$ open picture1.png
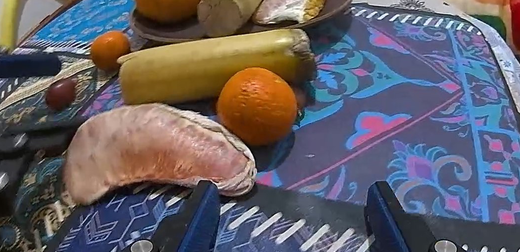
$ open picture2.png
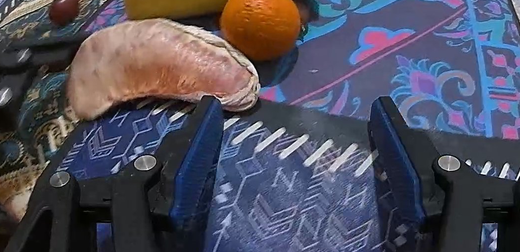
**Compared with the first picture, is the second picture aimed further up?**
no

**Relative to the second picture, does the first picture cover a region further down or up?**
up

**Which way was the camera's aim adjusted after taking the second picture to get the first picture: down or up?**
up

